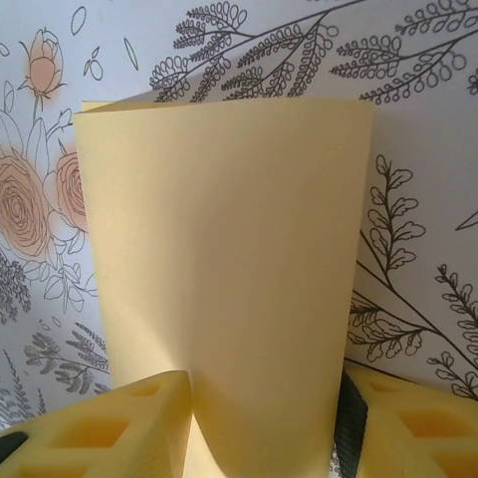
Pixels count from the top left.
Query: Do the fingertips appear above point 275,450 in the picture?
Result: Yes
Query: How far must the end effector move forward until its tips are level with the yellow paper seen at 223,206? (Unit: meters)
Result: 0.015 m
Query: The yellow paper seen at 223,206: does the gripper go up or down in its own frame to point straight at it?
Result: Up
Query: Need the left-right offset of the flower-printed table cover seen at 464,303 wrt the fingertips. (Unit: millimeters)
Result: Right: 37 mm
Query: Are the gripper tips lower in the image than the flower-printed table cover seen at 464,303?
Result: Yes
